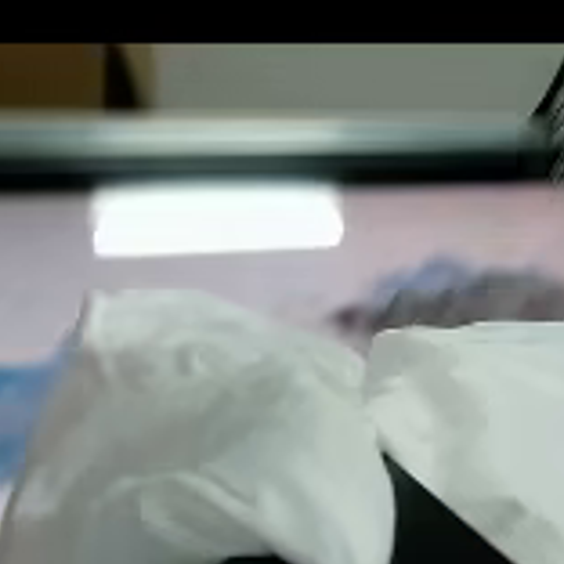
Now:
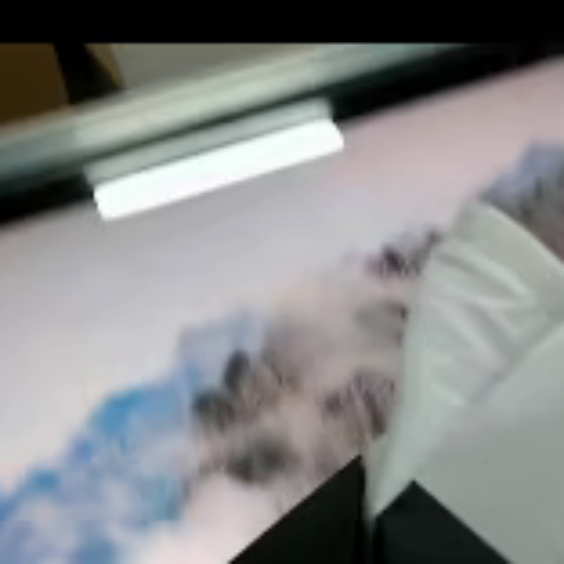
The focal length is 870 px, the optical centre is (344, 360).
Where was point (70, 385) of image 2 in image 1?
[27, 325]
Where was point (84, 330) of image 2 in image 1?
[52, 284]
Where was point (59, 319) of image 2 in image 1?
[31, 270]
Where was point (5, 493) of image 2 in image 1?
out of view
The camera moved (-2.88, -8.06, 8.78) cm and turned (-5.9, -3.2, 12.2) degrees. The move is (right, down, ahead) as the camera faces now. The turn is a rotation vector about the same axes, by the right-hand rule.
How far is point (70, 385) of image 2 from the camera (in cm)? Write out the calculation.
Match in image 1: (27, 325)
Lens distortion: small
Corrected for the turn = (27, 325) rotated by (5.9, 3.2, -12.2) degrees = (69, 299)
Parallax in y = 299 - 385 = -86 px
Pixels from centre = 299 - 360 = -61 px
Depth = (focal length * move down - pixels from centre * move ahead) / parallax = (870 * (-8.06) - (-61) * 8.78) / (-86) = (-7012.2 - (-535.58)) / (-86) = -6476.62 / (-86) = 75.3 cm
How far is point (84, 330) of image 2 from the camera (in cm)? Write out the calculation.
Match in image 1: (52, 284)
Lens distortion: small
Corrected for the turn = (52, 284) rotated by (5.9, 3.2, -12.2) degrees = (83, 254)
Parallax in y = 254 - 330 = -76 px
Pixels from centre = 254 - 360 = -106 px
Depth = (focal length * move down - pixels from centre * move ahead) / parallax = (870 * (-8.06) - (-106) * 8.78) / (-76) = (-7012.2 - (-930.68)) / (-76) = -6081.52 / (-76) = 80.0 cm
